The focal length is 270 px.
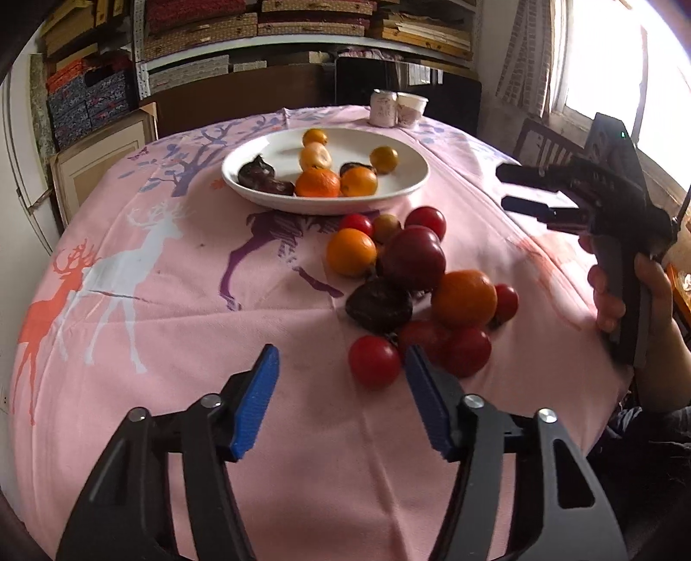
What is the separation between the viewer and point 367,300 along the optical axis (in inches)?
6.44

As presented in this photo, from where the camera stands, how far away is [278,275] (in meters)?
0.205

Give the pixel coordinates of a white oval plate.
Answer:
[401, 189]

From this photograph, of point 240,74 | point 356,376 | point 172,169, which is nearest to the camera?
point 356,376

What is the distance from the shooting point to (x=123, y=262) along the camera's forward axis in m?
0.203

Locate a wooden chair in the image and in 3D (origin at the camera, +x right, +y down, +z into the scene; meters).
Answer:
[544,142], at (0.770, -0.538, 0.673)

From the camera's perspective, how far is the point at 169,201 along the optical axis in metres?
0.284

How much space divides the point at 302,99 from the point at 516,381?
4.462 feet

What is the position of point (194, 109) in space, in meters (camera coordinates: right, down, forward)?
(-0.679, -0.807, 0.887)

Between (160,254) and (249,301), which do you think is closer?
(249,301)

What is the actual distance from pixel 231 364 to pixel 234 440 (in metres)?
0.098

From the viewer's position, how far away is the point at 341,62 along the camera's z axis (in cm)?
92.0

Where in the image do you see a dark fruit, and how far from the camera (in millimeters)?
(379, 304), 161 millimeters

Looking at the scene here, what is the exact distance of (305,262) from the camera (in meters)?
0.216

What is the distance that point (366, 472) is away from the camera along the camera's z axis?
0.108 metres

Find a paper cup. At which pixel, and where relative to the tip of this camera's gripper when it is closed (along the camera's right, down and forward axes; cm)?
(411, 110), offset (16.5, -44.3, 38.2)

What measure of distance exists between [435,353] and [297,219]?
0.589ft

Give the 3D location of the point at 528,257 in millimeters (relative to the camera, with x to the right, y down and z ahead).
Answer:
(199, -28, 230)

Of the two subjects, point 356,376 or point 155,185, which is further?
point 155,185

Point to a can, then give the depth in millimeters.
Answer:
(383,108), 508 millimeters

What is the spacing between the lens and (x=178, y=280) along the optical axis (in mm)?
195

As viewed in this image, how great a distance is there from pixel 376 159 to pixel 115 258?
0.332 m
